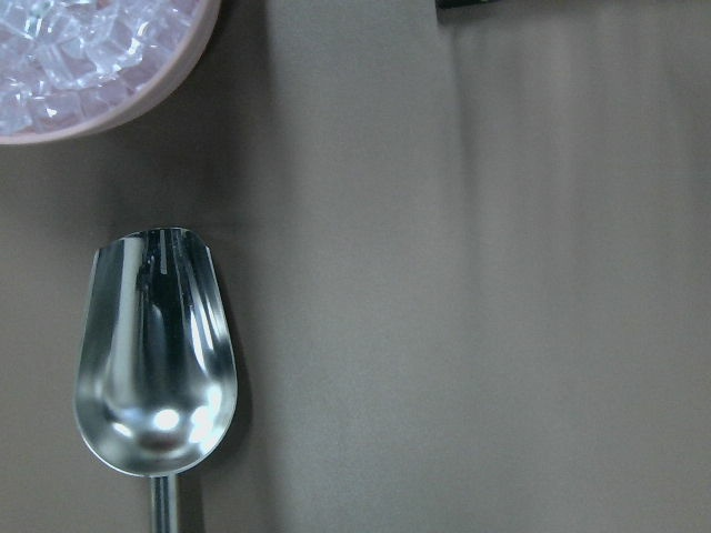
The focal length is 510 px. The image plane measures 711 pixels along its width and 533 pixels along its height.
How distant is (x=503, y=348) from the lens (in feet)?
1.122

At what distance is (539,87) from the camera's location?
1.065 feet

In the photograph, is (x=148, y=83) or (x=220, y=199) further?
(x=220, y=199)

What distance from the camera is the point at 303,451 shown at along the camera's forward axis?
1.139 ft

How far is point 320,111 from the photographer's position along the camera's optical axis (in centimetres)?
32.4

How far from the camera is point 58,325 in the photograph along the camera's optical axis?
1.104 ft

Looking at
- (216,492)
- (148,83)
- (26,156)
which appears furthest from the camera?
(216,492)

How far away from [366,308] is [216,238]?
0.352 ft

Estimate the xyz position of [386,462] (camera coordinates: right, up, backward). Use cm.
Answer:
(2.0, -13.4, -34.9)

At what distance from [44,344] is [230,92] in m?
0.205

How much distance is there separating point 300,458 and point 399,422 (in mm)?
71

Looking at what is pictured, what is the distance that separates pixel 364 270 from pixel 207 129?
0.441ft

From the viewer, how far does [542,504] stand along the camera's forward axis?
354mm

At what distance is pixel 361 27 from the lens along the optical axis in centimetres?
32.0

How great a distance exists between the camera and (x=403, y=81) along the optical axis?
1.061 feet

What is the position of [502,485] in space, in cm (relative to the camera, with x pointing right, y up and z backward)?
(10.0, -15.2, -35.2)

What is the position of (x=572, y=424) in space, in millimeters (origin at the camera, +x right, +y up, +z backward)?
(146, -108, -348)

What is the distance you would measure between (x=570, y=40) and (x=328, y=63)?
0.153 meters

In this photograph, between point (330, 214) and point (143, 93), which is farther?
point (330, 214)

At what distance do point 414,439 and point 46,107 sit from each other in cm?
28.9

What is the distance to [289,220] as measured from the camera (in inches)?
13.04

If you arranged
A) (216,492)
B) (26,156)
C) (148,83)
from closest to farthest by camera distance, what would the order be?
(148,83), (26,156), (216,492)

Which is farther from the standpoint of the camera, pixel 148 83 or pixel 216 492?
pixel 216 492
